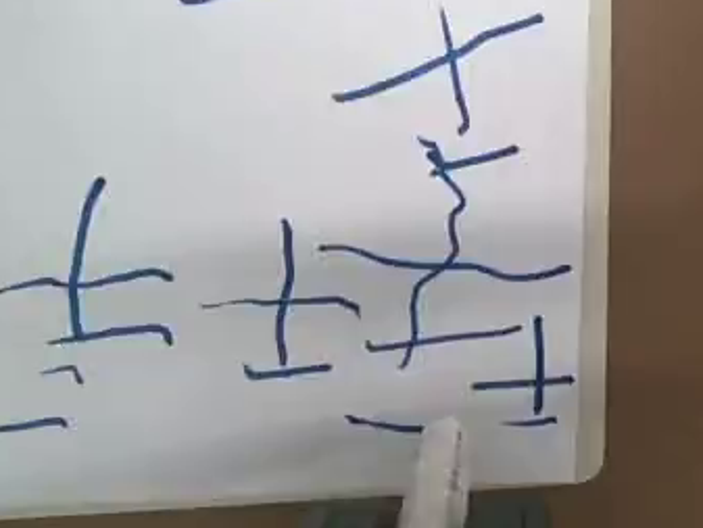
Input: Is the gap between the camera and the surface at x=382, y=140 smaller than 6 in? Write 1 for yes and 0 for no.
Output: 0
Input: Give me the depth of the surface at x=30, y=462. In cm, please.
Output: I'd say 28.7 cm.
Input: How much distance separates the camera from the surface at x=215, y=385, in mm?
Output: The surface at x=215, y=385 sits about 279 mm away.
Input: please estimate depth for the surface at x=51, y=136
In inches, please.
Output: Approximately 10.5 in.
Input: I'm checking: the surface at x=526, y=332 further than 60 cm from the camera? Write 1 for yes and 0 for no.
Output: 0
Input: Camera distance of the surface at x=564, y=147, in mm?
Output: Somewhere near 258 mm.
